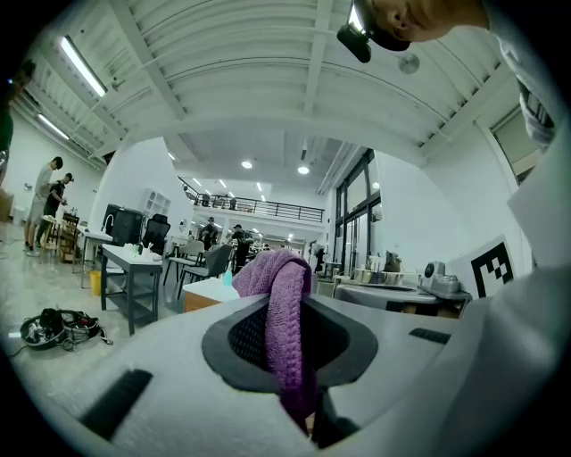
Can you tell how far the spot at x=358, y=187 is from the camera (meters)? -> It's 4.39 m away.
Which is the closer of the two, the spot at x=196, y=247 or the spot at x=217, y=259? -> The nearer one is the spot at x=217, y=259.
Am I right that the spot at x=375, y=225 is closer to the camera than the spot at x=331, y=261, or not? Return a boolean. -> true
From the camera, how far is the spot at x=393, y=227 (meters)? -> Depth: 2.18 m.
